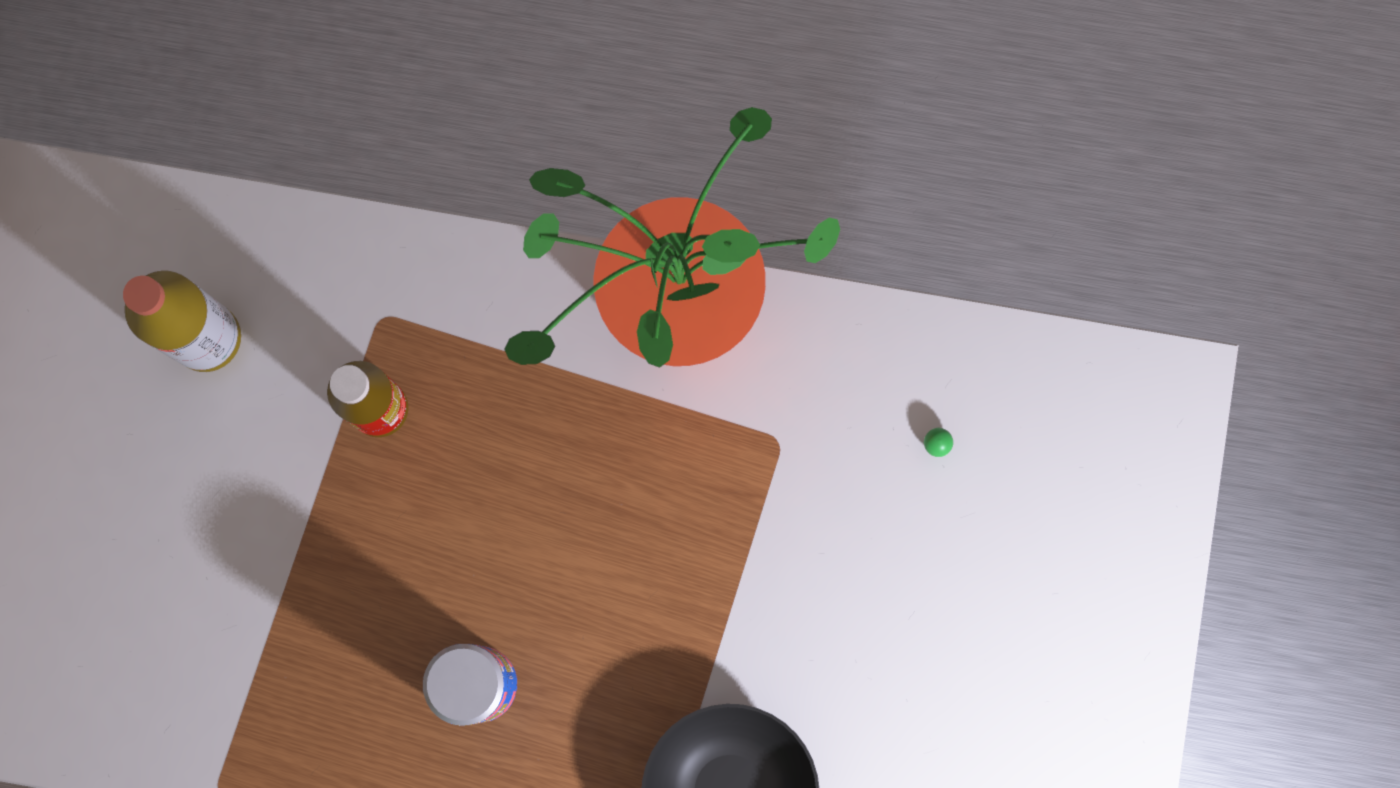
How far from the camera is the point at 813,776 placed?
1684 millimetres

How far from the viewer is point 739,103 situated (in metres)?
2.593

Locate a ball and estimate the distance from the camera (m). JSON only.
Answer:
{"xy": [938, 442], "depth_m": 1.746}

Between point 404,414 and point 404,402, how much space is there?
0.013 m

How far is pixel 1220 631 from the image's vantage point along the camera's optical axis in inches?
98.09

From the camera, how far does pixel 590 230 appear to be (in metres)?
2.571

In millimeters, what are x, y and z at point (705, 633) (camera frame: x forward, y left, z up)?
(1750, -5, -210)

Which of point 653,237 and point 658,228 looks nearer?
point 653,237

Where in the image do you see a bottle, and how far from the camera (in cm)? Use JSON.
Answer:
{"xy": [367, 399], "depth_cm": 165.2}

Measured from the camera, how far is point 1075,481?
1766 millimetres

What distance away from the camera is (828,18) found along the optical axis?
2.609m

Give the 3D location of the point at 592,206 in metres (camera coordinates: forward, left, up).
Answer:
(2.575, 0.139, 0.242)

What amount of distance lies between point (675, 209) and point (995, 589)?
438mm

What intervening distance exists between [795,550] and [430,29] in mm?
1138

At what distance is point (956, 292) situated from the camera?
2.555 metres

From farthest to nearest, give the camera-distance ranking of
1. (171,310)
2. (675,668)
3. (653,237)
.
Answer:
(675,668) > (171,310) > (653,237)

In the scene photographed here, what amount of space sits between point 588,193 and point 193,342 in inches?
16.56

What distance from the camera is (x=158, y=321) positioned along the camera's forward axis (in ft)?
5.312
